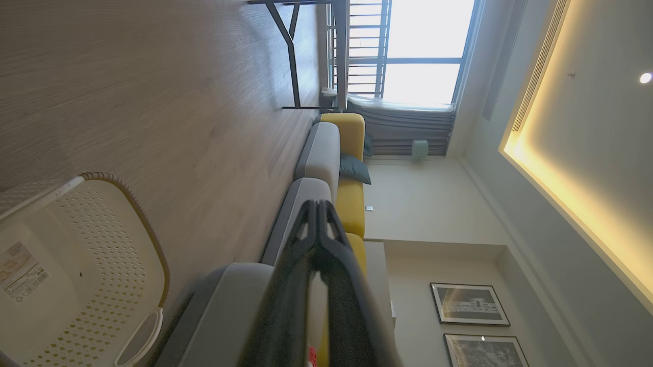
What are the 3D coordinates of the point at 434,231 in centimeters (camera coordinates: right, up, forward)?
(114.3, -58.5, 256.3)

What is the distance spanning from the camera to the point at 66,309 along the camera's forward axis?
40.4cm

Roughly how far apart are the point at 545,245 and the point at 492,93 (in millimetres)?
1893

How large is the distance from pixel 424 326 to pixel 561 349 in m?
0.927

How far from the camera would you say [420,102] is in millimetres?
3629

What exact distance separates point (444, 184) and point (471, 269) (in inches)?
44.81

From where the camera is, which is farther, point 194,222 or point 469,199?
point 469,199

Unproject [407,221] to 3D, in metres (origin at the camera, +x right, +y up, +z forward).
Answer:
(0.911, -0.506, 2.717)

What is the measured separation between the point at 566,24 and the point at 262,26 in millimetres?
2560

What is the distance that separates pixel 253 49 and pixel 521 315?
9.299ft

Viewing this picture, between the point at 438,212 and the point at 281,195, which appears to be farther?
the point at 438,212

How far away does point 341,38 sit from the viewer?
1.196m

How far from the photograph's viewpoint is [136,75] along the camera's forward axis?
57.3cm

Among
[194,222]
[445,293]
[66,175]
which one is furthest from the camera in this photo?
[445,293]

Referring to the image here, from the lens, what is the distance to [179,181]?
0.724m

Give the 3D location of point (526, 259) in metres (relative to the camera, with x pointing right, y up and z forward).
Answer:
(1.825, -0.762, 2.175)

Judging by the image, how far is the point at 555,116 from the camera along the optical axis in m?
2.094

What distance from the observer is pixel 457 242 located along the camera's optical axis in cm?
242.0

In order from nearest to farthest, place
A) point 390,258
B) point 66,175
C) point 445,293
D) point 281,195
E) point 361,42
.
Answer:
point 66,175 < point 281,195 < point 445,293 < point 390,258 < point 361,42

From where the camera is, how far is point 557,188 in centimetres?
204.9

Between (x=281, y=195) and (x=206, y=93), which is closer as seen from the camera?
(x=206, y=93)

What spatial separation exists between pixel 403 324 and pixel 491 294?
34.96 inches

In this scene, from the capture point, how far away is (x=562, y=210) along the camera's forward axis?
6.053 ft
